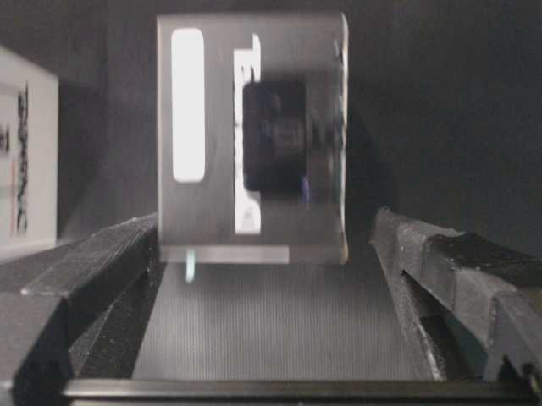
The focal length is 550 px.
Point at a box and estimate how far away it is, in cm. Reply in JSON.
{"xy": [251, 114], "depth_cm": 13.5}
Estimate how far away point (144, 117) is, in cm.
19.4
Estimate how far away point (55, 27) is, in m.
0.197
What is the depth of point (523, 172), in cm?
18.9
